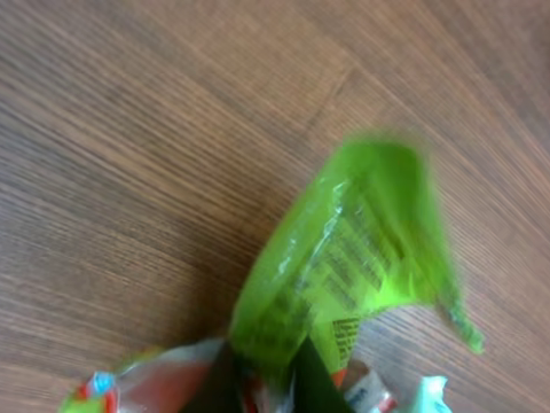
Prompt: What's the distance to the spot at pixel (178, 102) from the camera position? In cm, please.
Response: 14.8cm

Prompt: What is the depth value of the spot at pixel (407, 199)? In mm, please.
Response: 207mm

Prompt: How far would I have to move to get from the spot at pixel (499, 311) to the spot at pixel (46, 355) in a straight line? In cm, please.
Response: 27.6cm

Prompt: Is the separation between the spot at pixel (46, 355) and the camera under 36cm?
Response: Yes

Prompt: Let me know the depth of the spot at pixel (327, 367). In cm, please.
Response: 7.0cm

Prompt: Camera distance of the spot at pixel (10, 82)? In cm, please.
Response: 12.6cm

